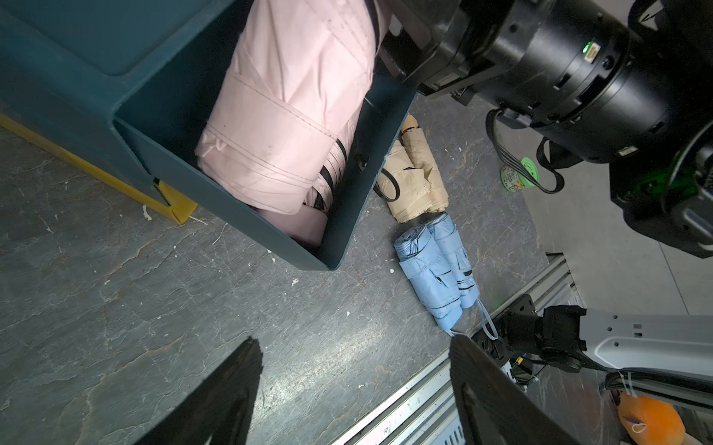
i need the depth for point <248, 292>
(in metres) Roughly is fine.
0.31 metres

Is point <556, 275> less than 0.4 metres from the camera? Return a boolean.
False

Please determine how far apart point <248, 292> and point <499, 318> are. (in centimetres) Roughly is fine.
47 centimetres

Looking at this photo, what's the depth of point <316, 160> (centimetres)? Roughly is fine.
14 centimetres

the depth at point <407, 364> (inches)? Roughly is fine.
15 inches

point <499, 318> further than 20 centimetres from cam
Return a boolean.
True

